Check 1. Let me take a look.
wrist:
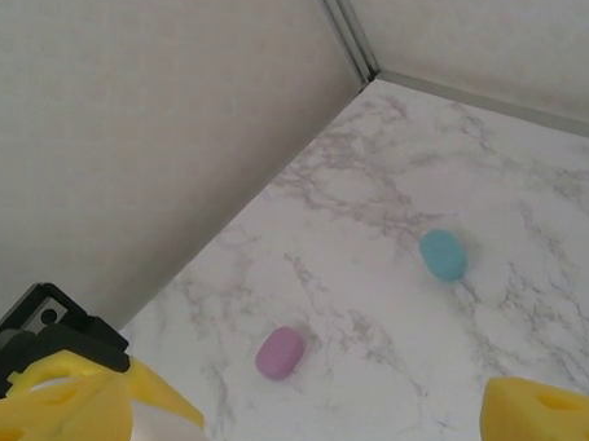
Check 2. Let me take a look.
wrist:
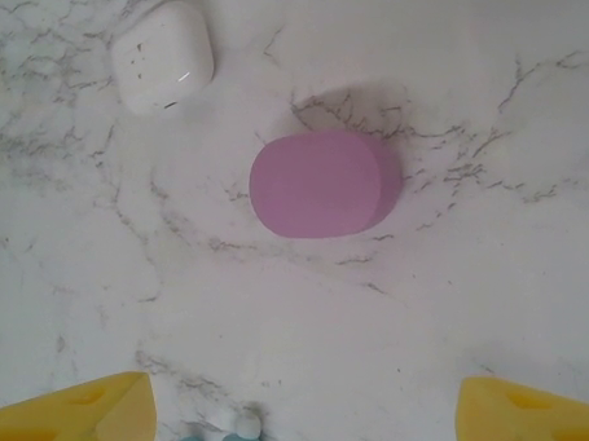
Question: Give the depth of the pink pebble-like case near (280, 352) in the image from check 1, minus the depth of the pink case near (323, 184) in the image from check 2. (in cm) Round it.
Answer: 38

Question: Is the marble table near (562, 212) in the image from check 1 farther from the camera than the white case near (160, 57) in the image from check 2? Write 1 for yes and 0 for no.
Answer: 1

